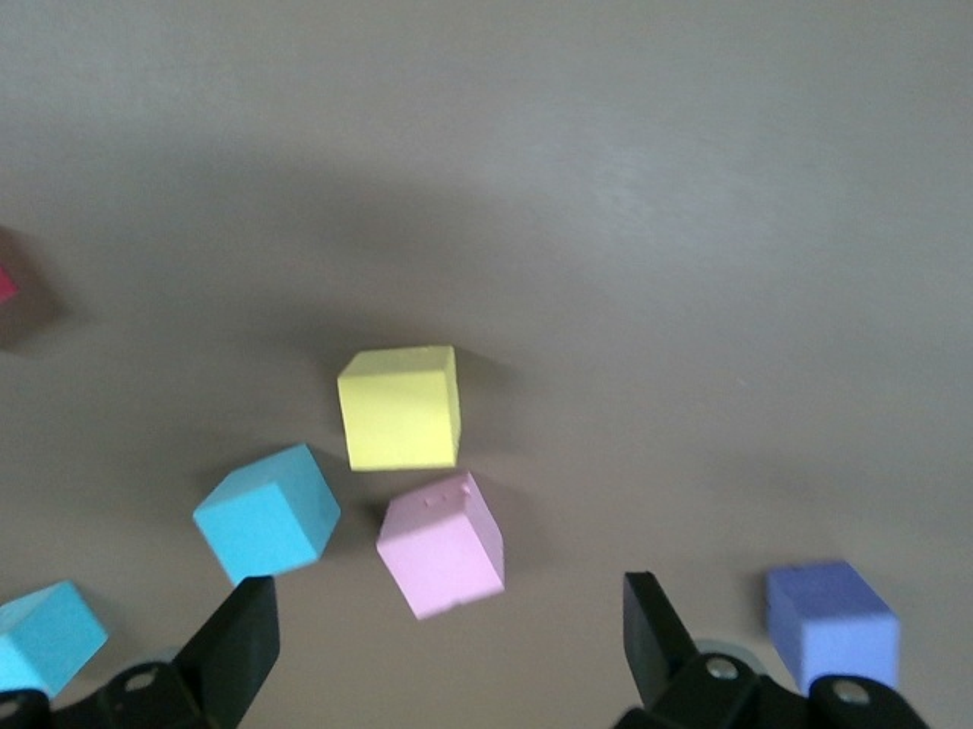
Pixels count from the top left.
Which side of the light blue block located at <268, 520> would you tap to send it toward the middle of the picture, left or right?
=> left
If the light blue block located at <268, 520> should be pushed away from the pink cube located at <441, 542>, do the fingers go on its left or right side in the camera image?
=> right
